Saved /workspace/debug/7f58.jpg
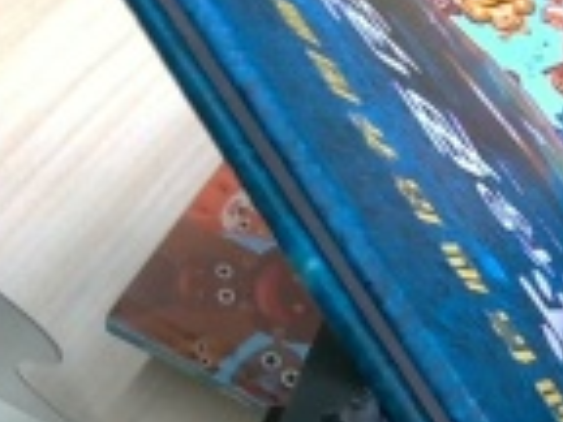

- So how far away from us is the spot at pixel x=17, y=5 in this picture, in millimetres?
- 415 millimeters
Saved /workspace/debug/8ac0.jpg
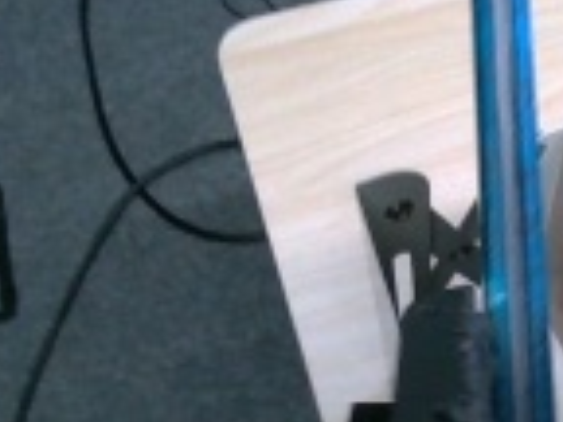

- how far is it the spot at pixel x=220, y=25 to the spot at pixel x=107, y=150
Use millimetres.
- 268 millimeters
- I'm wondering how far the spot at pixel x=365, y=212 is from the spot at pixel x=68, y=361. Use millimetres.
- 950 millimeters
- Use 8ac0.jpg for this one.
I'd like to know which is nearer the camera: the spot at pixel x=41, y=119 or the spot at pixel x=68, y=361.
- The spot at pixel x=68, y=361
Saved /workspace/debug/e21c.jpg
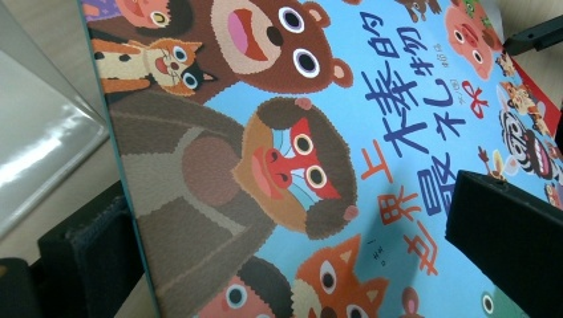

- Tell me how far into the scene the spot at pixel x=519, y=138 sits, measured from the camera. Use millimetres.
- 170 millimeters
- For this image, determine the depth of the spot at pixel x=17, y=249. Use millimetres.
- 108 millimeters
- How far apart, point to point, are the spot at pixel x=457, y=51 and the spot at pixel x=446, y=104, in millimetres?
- 54 millimeters
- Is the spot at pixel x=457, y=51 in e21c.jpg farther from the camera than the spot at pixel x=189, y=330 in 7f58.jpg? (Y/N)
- N
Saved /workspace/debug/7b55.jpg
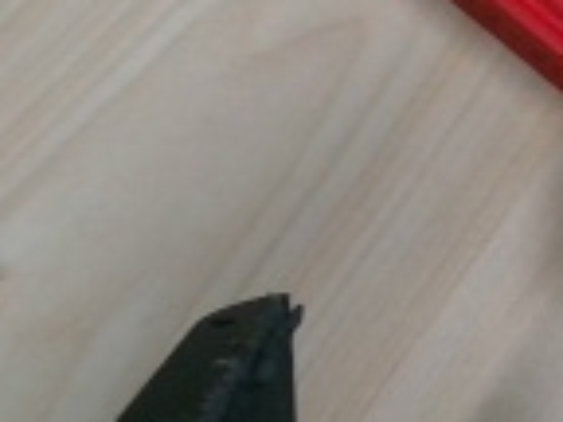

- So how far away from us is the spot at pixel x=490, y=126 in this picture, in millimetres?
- 170 millimeters
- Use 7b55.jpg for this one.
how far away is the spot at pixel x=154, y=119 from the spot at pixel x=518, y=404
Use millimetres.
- 89 millimeters
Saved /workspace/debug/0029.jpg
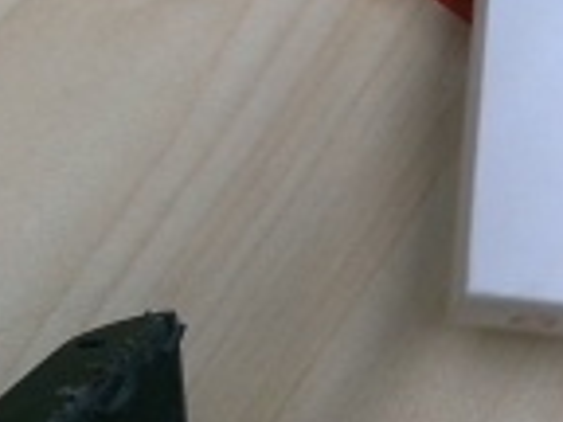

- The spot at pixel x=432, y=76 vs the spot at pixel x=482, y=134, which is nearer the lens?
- The spot at pixel x=482, y=134
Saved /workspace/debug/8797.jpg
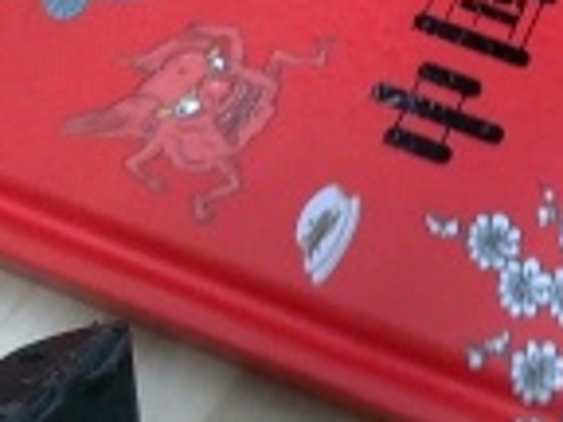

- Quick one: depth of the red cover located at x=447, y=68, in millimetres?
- 107 millimeters
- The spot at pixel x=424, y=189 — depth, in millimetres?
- 100 millimeters
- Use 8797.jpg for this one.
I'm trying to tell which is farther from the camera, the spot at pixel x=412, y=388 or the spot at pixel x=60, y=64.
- The spot at pixel x=60, y=64
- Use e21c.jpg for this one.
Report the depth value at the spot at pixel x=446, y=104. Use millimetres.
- 135 millimeters
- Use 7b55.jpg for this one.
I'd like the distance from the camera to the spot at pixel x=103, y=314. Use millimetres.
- 162 millimeters
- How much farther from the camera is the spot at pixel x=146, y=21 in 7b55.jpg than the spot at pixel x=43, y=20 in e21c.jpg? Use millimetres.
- 50 millimeters
